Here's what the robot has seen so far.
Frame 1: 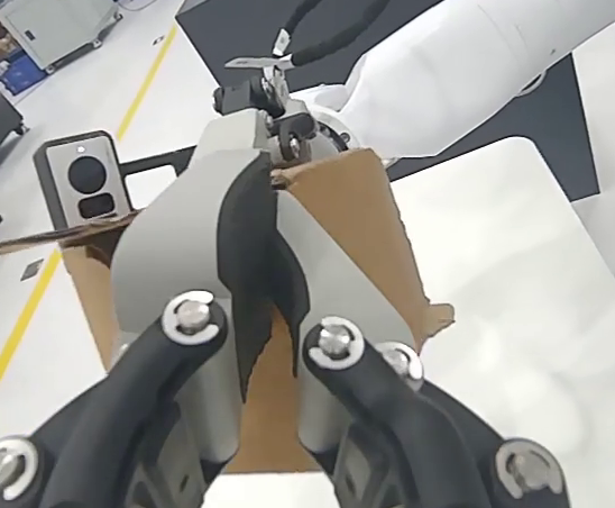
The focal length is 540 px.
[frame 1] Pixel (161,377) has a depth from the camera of 8.0 centimeters.
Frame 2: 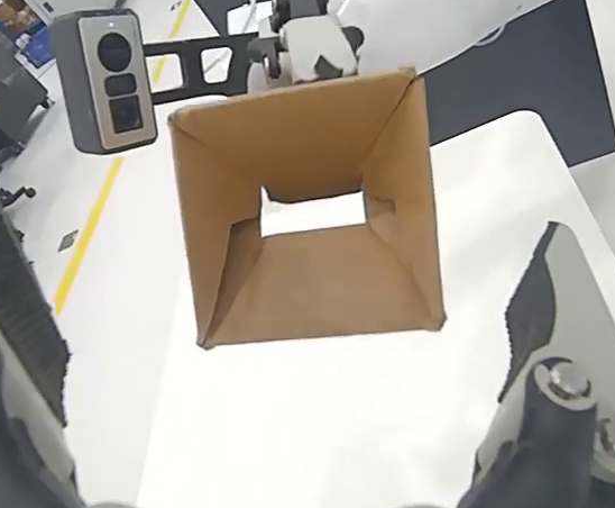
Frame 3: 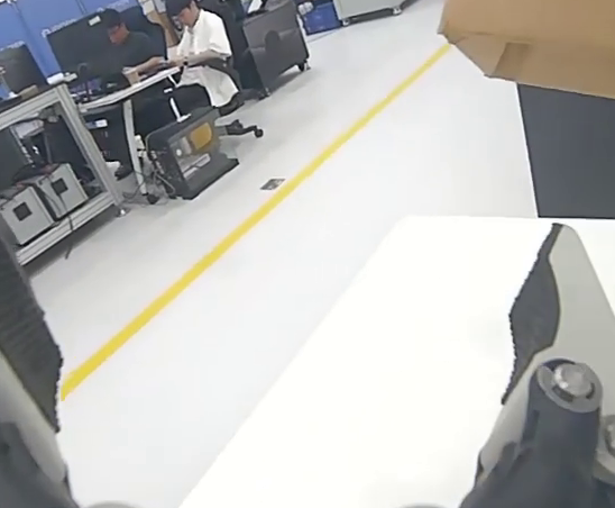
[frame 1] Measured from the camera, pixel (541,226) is 58.9 centimeters away.
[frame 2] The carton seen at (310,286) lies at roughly 18.4 centimeters from the camera.
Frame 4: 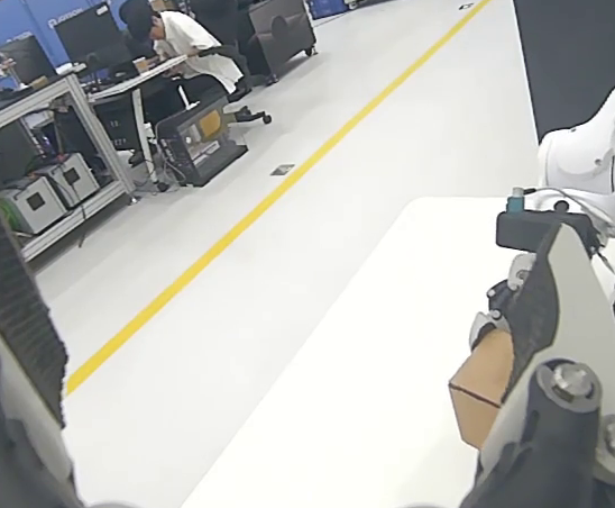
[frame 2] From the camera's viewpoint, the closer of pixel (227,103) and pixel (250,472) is pixel (227,103).
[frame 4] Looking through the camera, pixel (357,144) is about 297.4 centimeters away.
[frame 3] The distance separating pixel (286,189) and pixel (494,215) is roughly 116.4 centimeters.
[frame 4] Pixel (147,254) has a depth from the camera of 273.7 centimeters.
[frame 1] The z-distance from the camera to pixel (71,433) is 7.5 centimeters.
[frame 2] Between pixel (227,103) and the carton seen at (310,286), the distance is 6.7 centimeters.
